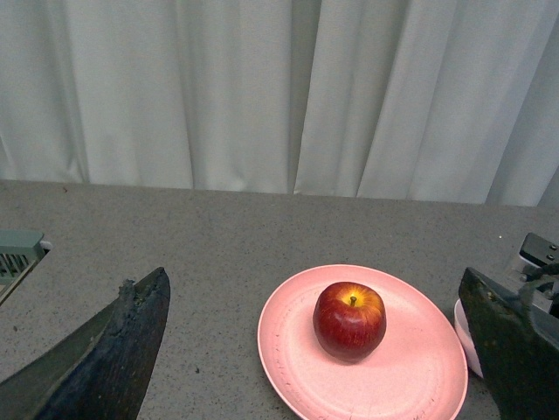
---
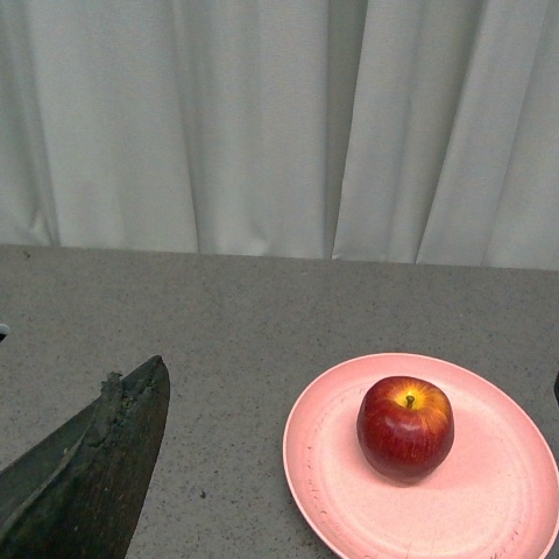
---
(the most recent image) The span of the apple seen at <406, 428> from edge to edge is seventy-four millimetres.
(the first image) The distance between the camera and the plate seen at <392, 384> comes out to three hundred sixty-nine millimetres.
